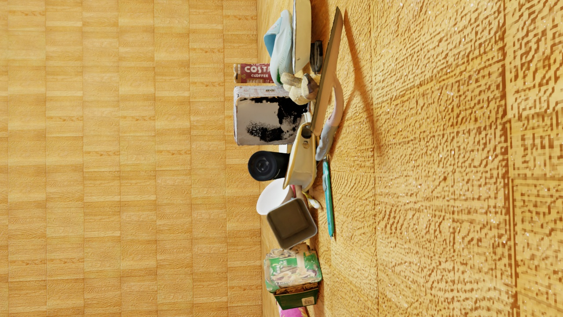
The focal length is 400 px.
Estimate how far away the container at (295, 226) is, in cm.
91.6
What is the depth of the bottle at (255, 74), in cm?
118.5
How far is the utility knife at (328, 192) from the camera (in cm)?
73.7
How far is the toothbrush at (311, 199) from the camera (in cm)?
90.1
